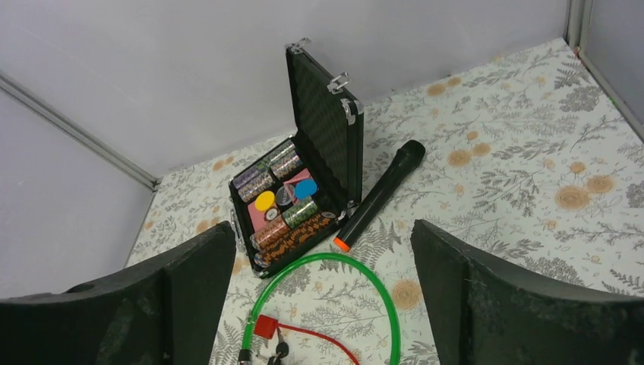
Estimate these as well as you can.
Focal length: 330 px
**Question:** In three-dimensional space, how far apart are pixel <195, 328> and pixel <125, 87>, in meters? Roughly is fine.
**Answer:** About 0.87 m.

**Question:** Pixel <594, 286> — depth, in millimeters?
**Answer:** It's about 405 mm away.

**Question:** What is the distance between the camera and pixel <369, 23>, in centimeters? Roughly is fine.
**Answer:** It's 65 cm away.

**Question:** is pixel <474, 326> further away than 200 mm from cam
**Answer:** No

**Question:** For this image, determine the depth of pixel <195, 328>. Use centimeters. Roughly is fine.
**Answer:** Pixel <195, 328> sits about 10 cm away.

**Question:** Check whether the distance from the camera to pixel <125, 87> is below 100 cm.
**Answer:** Yes

